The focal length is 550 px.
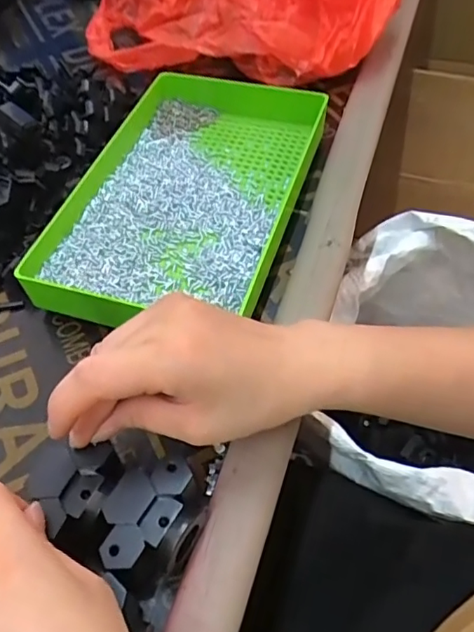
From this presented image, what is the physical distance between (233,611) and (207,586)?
0.054 feet

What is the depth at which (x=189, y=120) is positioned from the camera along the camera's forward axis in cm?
47.2

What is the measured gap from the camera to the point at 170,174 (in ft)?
1.393

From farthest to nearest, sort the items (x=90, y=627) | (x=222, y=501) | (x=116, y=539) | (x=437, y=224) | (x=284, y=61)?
1. (x=437, y=224)
2. (x=284, y=61)
3. (x=222, y=501)
4. (x=116, y=539)
5. (x=90, y=627)

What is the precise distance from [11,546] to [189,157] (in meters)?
0.328

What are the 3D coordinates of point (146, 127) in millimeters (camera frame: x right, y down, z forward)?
(-76, -158, 469)

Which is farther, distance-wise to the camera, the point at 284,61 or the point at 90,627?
the point at 284,61

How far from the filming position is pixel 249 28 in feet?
1.607

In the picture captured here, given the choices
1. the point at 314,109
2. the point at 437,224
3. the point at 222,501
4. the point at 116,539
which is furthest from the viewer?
the point at 437,224

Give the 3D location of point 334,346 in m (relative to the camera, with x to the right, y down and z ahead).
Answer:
(0.050, 0.016, 0.281)

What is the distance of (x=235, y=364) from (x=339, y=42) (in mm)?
361

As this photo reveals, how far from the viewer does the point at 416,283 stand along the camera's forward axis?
742 millimetres

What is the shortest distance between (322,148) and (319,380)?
0.263m

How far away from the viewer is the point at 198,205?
1.333 ft

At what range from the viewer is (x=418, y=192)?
0.861 meters

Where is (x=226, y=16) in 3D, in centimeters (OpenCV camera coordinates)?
(-1.0, -26.8, 50.8)

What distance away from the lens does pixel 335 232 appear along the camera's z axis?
40.0 cm

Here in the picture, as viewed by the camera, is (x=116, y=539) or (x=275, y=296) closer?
(x=116, y=539)

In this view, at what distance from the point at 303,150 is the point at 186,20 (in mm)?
197

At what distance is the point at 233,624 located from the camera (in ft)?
0.808

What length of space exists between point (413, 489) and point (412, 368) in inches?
8.89

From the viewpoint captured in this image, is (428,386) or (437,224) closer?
(428,386)

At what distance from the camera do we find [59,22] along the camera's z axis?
2.041 ft
